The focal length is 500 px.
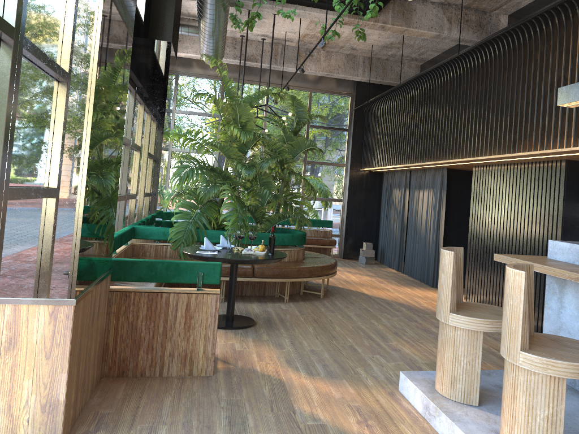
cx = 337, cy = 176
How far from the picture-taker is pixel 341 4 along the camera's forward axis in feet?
21.7

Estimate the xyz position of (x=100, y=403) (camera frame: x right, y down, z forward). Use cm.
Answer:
(-150, 144, 318)

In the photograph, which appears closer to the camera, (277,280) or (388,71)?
(277,280)

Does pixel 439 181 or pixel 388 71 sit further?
pixel 388 71

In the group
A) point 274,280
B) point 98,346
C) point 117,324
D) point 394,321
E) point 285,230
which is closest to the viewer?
point 98,346

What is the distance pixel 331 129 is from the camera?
37.6 ft

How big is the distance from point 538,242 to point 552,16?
2.57 metres

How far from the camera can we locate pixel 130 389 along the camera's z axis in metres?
3.44

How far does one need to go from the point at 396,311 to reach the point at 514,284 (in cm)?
401

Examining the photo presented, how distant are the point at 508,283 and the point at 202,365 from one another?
2365 mm

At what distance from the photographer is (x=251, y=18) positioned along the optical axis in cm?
611

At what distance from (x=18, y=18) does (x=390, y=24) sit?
5579 millimetres

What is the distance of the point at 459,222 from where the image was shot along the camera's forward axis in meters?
8.63

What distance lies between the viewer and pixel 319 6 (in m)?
7.03

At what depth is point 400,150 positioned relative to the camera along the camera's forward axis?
9.19 meters

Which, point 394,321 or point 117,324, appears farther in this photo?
point 394,321

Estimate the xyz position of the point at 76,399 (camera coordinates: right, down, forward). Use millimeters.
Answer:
(-1496, 1279, 2877)

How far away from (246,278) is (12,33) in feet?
13.9

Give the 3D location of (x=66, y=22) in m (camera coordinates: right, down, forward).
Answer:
(-1.44, -0.82, 2.66)

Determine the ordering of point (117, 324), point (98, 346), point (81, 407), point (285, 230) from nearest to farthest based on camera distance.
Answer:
point (81, 407) < point (98, 346) < point (117, 324) < point (285, 230)

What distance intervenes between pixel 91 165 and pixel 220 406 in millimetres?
1749

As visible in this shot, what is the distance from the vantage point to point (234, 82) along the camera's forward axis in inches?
432

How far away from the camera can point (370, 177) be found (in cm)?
1149
